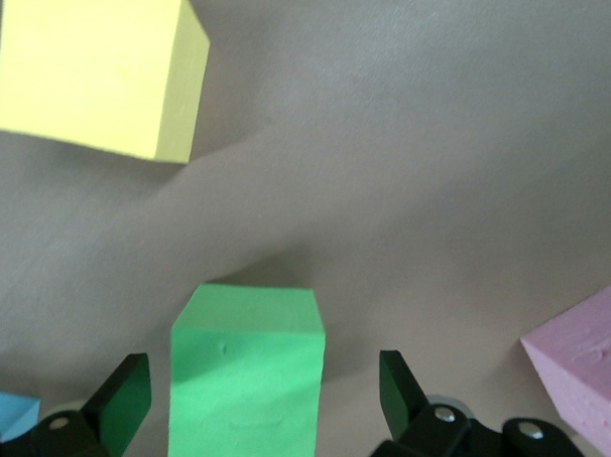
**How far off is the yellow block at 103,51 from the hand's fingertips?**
around 134 millimeters

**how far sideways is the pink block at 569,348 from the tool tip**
155 millimeters right

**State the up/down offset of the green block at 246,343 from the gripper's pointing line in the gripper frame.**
11 millimeters up

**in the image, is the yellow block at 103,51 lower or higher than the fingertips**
higher

